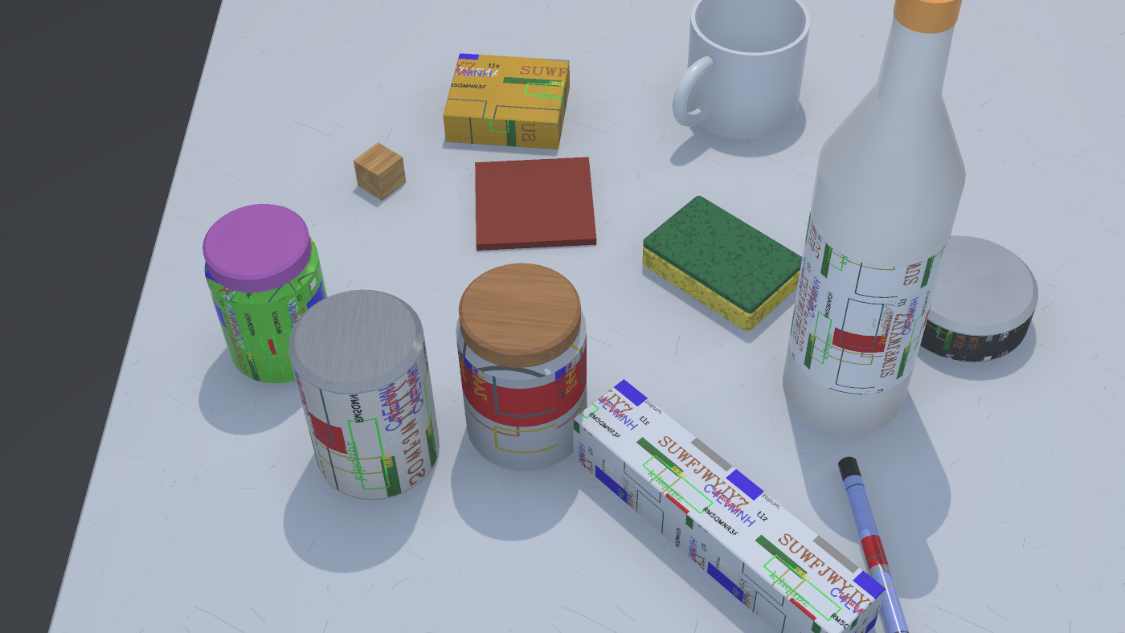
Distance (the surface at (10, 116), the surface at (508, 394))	178.5 centimeters.
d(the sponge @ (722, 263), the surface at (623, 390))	13.6 centimeters.
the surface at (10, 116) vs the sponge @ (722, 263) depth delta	137.5 centimeters.
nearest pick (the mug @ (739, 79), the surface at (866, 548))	The surface at (866, 548).
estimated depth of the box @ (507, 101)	101.0 centimeters.
